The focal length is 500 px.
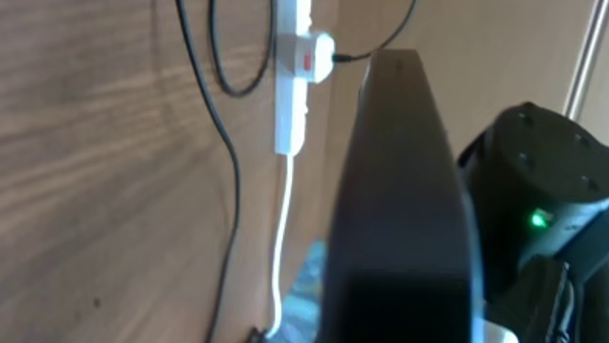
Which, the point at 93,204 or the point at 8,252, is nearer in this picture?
the point at 8,252

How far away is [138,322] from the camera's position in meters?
0.362

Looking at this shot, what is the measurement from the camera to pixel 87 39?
0.272m

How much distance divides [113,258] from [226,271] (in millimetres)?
215

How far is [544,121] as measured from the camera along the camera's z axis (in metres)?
0.211

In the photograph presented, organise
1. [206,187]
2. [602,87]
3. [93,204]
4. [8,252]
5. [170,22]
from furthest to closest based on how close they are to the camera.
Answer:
[602,87] > [206,187] > [170,22] > [93,204] > [8,252]

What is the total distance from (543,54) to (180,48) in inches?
27.73

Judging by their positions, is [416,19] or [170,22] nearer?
[170,22]

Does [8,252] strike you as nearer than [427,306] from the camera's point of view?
No

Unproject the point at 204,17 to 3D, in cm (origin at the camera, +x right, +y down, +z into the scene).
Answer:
(-7.4, -11.5, 39.7)

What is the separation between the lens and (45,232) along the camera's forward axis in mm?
260

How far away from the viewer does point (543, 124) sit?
20.9 centimetres

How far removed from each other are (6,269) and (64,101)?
84 millimetres

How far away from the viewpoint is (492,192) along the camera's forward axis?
0.634 feet

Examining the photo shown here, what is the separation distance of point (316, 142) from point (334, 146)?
4.26 inches

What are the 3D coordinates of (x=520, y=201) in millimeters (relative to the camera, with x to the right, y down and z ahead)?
(83, 11, 186)

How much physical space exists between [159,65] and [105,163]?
0.261 ft

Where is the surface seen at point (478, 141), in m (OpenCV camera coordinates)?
(0.072, -0.012, 0.204)

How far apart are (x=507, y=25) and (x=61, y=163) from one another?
2.594 feet

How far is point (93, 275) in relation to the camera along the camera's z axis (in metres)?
0.303

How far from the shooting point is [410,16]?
864 millimetres

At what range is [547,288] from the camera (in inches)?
7.73

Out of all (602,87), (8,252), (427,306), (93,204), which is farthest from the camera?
(602,87)
